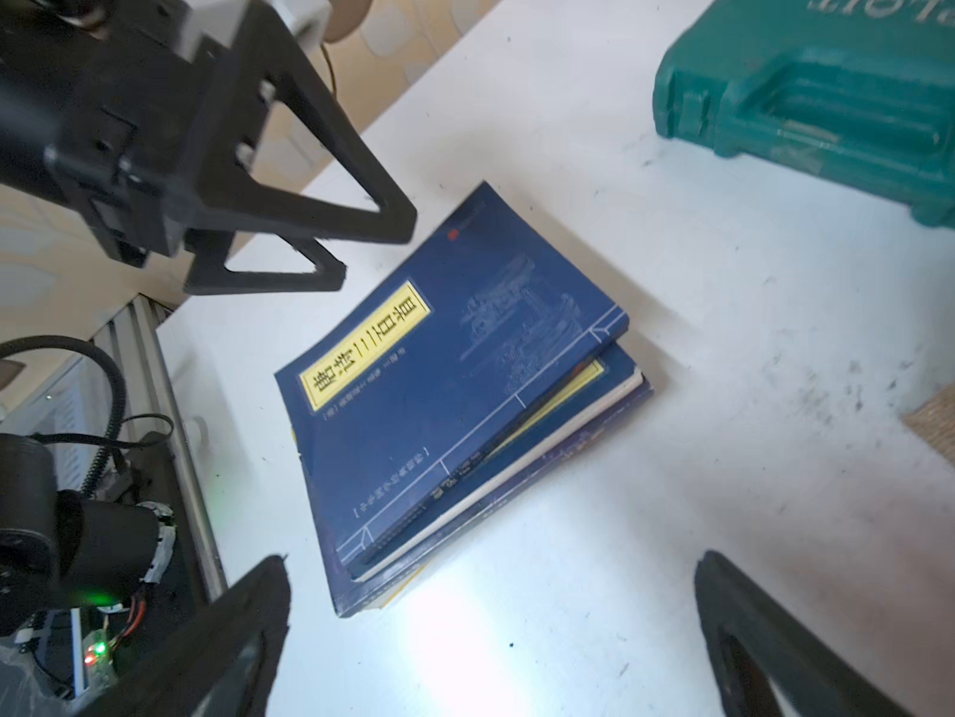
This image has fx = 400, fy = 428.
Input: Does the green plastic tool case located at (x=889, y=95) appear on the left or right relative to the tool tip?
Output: right
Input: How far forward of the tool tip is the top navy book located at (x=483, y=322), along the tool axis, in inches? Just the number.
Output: 5.9
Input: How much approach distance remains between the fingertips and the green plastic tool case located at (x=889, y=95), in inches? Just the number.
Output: 7.4
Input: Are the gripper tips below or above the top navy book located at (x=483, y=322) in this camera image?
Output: below
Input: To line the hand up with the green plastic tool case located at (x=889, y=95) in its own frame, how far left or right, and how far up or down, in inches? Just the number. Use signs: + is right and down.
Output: (8.5, -4.2)
